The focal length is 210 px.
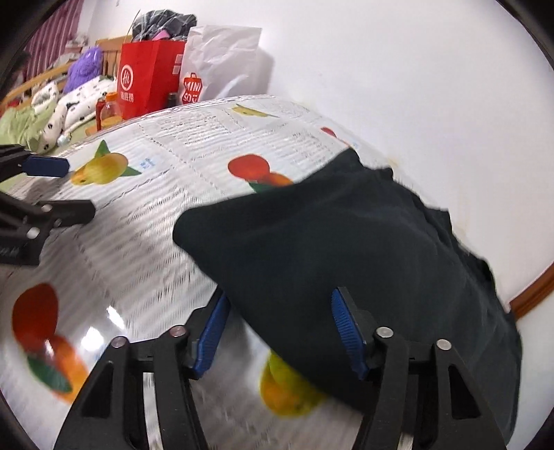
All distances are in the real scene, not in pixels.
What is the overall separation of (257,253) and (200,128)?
0.202 meters

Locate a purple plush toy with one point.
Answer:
(84, 68)

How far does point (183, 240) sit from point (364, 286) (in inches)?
5.03

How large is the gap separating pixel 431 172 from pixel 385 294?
417 mm

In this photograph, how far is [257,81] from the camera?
444 mm

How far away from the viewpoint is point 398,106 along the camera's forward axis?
1.145 feet

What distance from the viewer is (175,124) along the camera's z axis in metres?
0.229

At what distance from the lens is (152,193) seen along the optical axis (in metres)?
0.161

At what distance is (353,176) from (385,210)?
51mm

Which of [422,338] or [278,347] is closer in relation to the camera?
[278,347]

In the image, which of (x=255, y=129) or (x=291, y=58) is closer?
(x=255, y=129)

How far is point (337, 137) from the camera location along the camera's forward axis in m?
0.344

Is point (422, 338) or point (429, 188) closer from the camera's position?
point (422, 338)

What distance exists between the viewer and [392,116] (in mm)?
371

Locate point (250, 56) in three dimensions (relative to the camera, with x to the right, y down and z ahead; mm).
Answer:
(-82, -452, 396)

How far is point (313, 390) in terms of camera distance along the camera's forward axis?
0.352 ft

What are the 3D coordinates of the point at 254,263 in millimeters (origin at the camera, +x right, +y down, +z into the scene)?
(-18, 18, 132)

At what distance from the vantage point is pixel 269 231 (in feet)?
0.484
